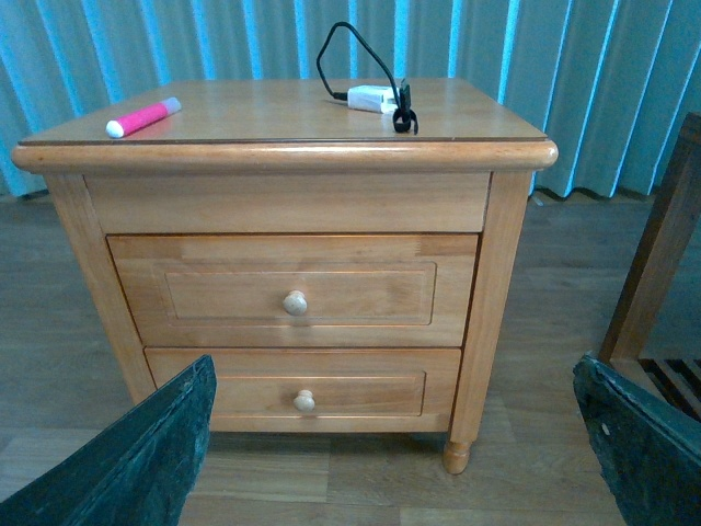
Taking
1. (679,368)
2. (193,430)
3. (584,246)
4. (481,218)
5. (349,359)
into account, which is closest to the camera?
(193,430)

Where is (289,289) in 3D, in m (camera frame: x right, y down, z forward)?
(-0.065, 0.022, 0.466)

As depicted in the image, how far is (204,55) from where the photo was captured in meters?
1.357

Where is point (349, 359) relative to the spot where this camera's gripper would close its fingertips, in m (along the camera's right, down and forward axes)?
(-0.009, 0.086, 0.418)

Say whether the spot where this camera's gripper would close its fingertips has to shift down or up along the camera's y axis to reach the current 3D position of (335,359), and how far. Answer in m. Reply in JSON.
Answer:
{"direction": "down", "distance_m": 0.086}

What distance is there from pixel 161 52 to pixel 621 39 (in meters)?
1.432

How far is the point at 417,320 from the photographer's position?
0.486 metres

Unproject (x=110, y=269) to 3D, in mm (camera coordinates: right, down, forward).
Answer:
(-253, 0, 456)

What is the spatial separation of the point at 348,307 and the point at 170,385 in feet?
1.293

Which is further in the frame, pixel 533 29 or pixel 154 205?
pixel 533 29

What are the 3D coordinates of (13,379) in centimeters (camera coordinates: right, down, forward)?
(-65.4, 21.5, 83.7)

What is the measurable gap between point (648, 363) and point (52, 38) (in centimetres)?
180.5

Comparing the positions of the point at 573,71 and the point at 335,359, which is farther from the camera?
the point at 573,71

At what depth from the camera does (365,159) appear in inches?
15.01

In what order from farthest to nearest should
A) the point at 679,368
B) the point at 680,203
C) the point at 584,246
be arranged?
the point at 584,246 > the point at 679,368 > the point at 680,203

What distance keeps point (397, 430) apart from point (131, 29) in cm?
140.6

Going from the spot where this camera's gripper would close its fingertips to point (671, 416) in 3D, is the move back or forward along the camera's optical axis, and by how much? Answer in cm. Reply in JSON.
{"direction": "back", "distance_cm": 2.4}

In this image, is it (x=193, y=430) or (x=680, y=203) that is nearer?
(x=193, y=430)

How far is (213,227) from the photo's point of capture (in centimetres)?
43.1

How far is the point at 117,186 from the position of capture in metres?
0.410

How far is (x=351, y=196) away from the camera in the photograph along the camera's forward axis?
0.411 m

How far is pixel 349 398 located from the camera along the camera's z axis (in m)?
0.554

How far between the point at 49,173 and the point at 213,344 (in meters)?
0.239

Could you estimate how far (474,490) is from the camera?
2.066ft

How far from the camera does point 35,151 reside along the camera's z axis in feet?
1.267

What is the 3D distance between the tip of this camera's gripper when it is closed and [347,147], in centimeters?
30.8

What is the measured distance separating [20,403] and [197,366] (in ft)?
3.031
